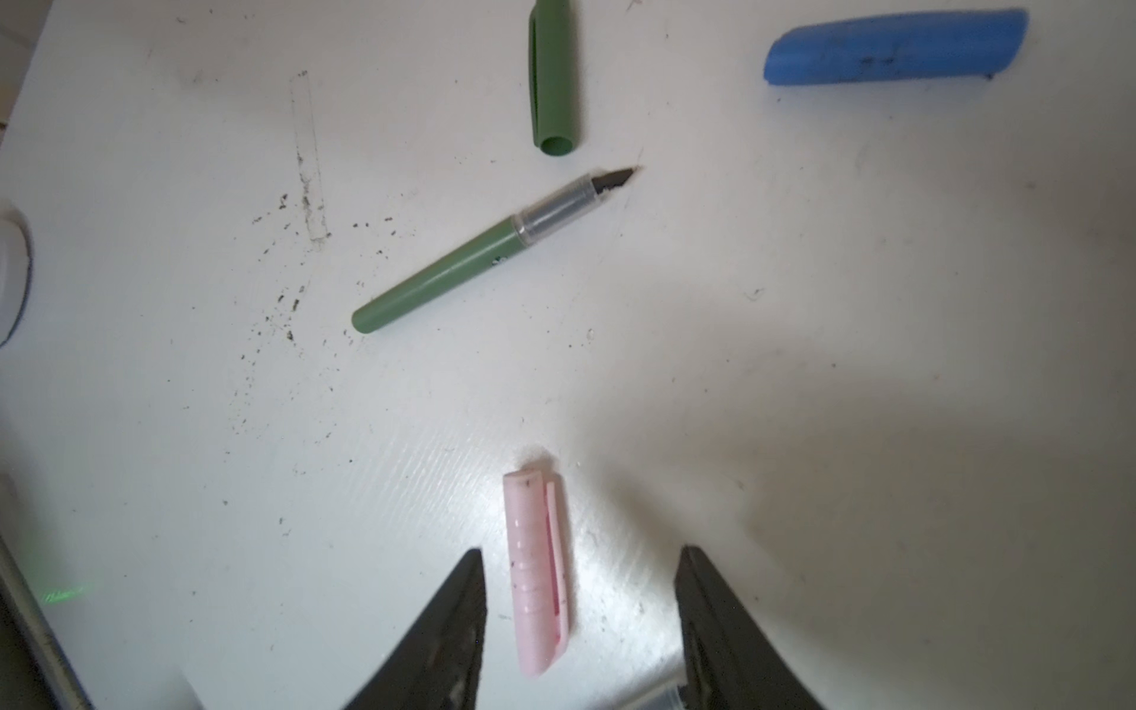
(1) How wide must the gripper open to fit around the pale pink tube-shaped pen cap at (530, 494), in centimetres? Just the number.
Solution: 1.8
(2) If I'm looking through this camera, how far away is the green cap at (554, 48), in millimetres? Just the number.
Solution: 138
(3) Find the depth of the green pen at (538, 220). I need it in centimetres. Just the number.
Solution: 13.7
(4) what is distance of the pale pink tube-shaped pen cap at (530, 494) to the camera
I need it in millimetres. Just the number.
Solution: 135
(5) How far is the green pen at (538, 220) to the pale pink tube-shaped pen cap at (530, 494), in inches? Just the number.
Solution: 3.5
